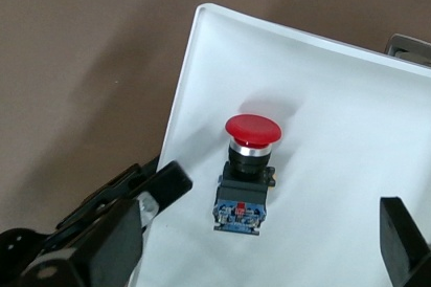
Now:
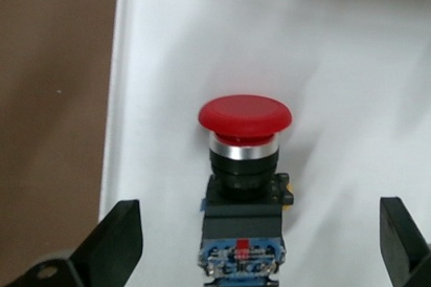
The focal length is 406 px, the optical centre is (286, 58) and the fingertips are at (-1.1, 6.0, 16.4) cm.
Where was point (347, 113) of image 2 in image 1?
[319, 134]
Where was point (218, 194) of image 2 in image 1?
[230, 173]
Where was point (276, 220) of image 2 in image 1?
[263, 194]
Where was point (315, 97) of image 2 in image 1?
[299, 122]
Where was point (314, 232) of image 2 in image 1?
[287, 207]
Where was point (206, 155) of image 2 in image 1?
[226, 148]
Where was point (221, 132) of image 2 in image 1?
[237, 137]
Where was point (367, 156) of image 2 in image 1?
[328, 164]
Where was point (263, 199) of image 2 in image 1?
[257, 181]
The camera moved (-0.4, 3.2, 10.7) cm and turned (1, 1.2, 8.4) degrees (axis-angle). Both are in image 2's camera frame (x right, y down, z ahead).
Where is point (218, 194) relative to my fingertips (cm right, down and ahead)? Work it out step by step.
In image 1: (230, 173)
Lens distortion: small
With the camera's turn undone = (230, 173) rotated by (-1, -1.2, -8.4) degrees = (239, 189)
Shift in x = 239 - 218 = 21 px
Pixels from centre = 239 - 286 = -47 px
Depth = (focal length * move right - pixels from centre * move ahead) / shift = (406 * (-0.4) - (-47) * 10.7) / 21 = (-162.4 - (-502.9)) / 21 = 340.5 / 21 = 16.2 cm
Right of the camera = (x - centre x) * depth / focal length = (218 - 286) * 16.2 / 406 = -2.7 cm
Down from the camera = (y - centre y) * depth / focal length = (194 - 58) * 16.2 / 406 = 5.4 cm
From the fingertips = (right, down, depth) - fingertips = (-2.7, 5.4, 16.2) - (-1.1, 6.0, 16.4) = (-1.6, -0.6, -0.2) cm
Would closing now pinch that exact spot? yes
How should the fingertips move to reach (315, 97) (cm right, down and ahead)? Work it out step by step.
In image 1: (299, 122)
Lens distortion: small
With the camera's turn undone = (299, 122) rotated by (-1, -1.2, -8.4) degrees = (300, 127)
Shift in y = 127 - 97 = 30 px
Pixels from centre = 127 - 58 = 69 px
Depth = (focal length * move down - pixels from centre * move ahead) / shift = (406 * 3.2 - 69 * 10.7) / 30 = (1299.2 - 738.3) / 30 = 560.9 / 30 = 18.7 cm
Right of the camera = (x - centre x) * depth / focal length = (315 - 286) * 18.7 / 406 = 1.3 cm
Down from the camera = (y - centre y) * depth / focal length = (97 - 58) * 18.7 / 406 = 1.8 cm
From the fingertips = (right, down, depth) - fingertips = (1.3, 1.8, 18.7) - (-1.1, 6.0, 16.4) = (2.4, -4.2, 2.3) cm
Would closing now pinch that exact spot? no
